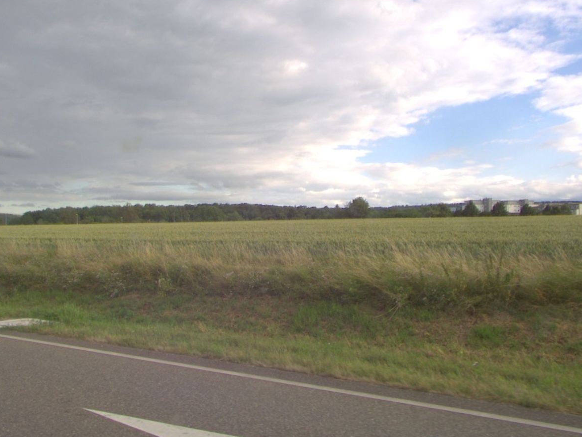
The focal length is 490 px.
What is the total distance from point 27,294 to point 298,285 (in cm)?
871

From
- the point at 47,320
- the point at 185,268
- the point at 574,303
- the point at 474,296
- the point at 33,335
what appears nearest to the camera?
the point at 33,335

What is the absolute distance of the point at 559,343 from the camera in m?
7.89

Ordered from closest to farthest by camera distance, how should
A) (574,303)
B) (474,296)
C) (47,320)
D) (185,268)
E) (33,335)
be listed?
(33,335)
(574,303)
(474,296)
(47,320)
(185,268)

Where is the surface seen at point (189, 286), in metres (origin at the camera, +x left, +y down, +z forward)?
(2.59, 1.68, 12.12)

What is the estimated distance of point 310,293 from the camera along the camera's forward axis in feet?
34.5

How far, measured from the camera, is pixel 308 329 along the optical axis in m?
9.52

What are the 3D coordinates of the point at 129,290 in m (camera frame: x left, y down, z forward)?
(4.41, 1.87, 12.82)

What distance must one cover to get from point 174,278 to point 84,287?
324cm

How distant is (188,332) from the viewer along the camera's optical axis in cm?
941

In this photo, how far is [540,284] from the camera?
8.85 m

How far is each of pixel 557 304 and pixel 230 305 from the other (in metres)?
6.39

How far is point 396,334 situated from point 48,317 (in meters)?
7.45

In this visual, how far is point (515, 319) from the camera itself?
868 centimetres

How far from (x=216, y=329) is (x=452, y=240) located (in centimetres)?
987

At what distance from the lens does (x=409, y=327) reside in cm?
896

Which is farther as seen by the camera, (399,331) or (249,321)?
(249,321)

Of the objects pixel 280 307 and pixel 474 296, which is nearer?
pixel 474 296

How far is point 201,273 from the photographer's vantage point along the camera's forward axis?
12240 mm

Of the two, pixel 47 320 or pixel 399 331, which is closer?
pixel 399 331

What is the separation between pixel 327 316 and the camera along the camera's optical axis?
32.2 feet

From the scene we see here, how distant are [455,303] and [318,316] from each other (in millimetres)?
2580

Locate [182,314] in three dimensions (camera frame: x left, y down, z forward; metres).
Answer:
(2.54, 2.14, 11.06)
